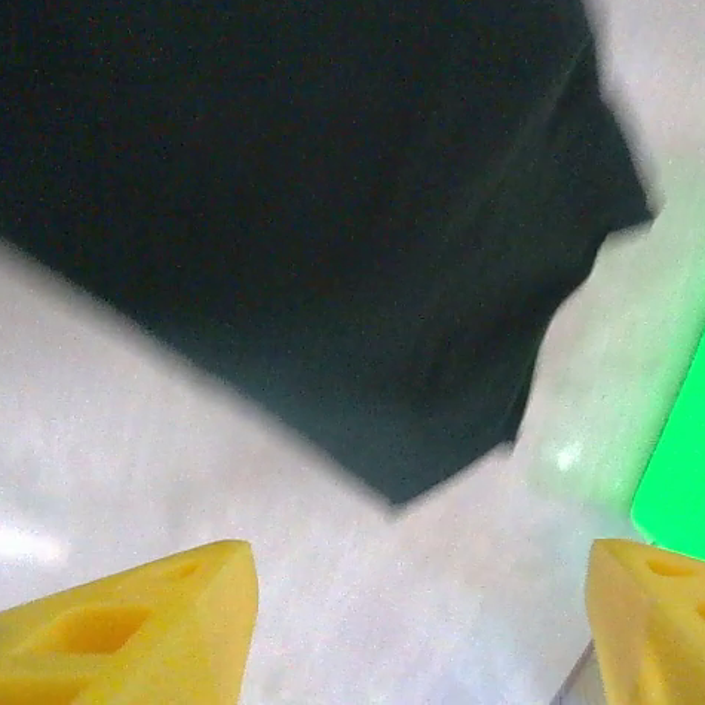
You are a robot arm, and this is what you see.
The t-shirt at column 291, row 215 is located 15.0 cm from the end effector's fingertips.
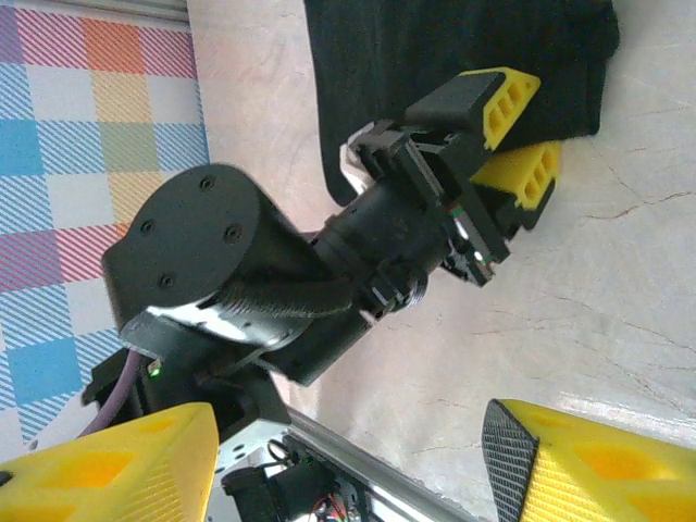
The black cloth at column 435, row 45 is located 27.4 cm from the end effector's fingertips.
